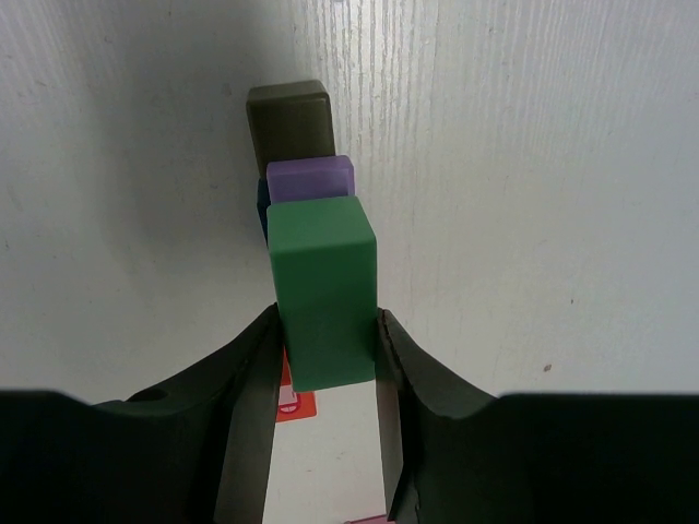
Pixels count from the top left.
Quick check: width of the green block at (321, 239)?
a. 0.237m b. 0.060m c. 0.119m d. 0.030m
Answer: d
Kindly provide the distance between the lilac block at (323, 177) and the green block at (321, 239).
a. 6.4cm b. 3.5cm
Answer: b
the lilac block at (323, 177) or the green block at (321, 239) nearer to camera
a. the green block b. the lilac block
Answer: a
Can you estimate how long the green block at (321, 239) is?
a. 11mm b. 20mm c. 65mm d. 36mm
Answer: c
